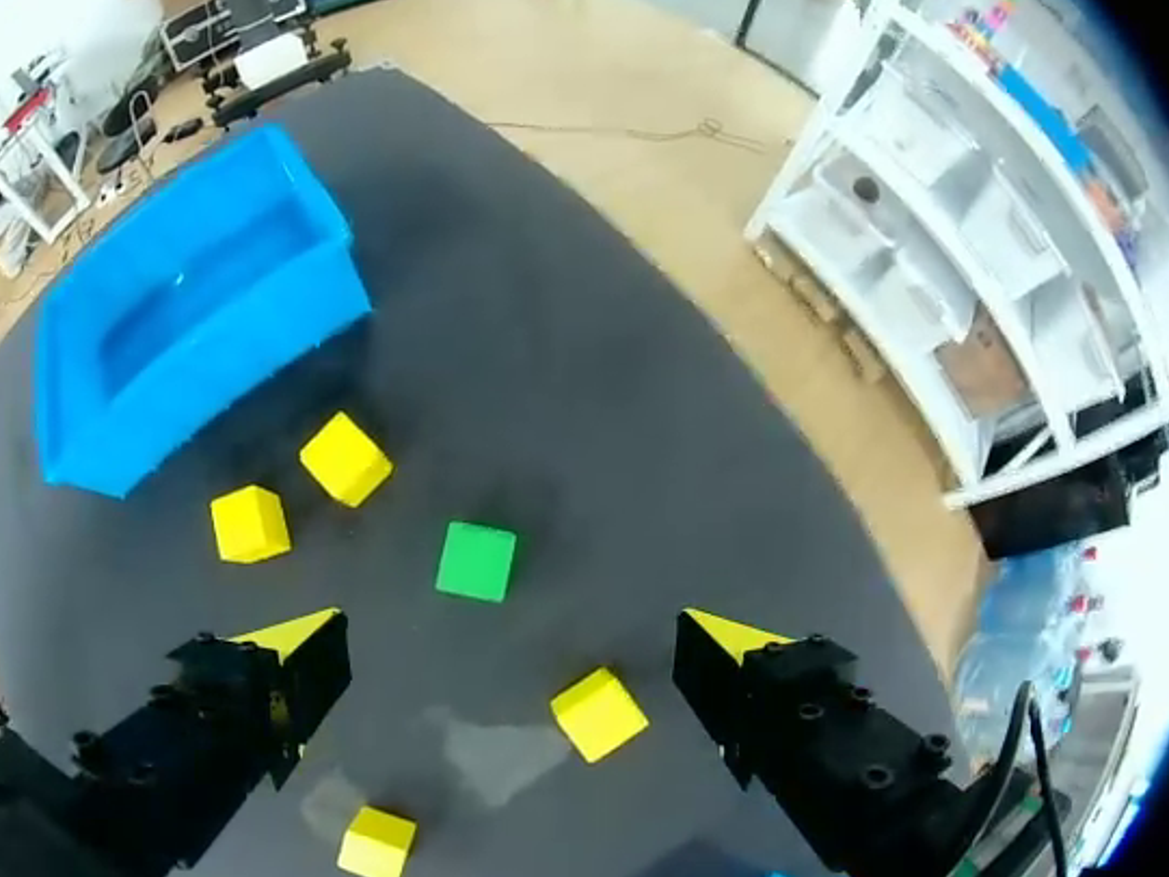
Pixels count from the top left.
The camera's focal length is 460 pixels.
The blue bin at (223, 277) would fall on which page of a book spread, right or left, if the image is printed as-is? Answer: Left.
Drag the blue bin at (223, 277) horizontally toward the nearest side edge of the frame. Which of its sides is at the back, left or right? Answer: Right.
